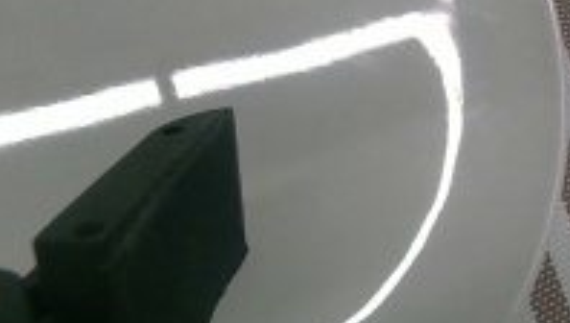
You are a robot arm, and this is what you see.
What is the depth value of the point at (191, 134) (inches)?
roughly 3.5 inches
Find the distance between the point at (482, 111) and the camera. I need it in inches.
roughly 6.2 inches
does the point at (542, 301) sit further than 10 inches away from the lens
no
